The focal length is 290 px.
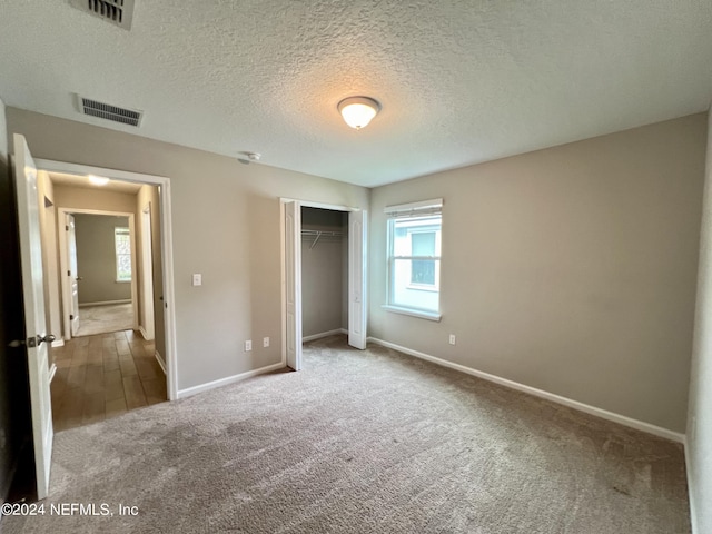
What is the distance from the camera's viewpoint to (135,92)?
1.88 m

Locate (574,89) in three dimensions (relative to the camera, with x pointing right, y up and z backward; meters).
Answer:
(1.38, 1.12, -1.80)

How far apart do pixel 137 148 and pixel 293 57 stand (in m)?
1.95

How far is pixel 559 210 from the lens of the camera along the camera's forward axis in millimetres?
2752

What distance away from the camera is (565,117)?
2172 mm

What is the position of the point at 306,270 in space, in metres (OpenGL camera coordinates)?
(-0.83, -0.07, -4.81)

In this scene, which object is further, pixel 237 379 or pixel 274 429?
pixel 237 379

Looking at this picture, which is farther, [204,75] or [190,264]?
[190,264]

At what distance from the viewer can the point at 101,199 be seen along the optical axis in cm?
502

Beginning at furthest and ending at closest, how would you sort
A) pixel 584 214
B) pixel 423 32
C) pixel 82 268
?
pixel 82 268 > pixel 584 214 > pixel 423 32

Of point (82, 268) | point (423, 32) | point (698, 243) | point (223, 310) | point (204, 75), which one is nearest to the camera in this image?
point (423, 32)

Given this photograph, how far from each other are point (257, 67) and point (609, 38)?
1.79m

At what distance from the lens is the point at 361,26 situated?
4.33ft

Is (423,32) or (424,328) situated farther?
(424,328)

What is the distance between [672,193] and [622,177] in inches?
13.3

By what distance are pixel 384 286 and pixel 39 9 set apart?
13.2ft

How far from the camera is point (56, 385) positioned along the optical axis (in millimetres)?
3129

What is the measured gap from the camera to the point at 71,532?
1501 mm

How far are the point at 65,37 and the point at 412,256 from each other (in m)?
3.68

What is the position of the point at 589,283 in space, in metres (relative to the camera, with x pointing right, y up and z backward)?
(2.12, -0.15, -2.60)

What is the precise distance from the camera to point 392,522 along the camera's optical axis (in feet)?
5.11

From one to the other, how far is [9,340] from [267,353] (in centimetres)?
212

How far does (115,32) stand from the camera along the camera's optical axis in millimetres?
1358
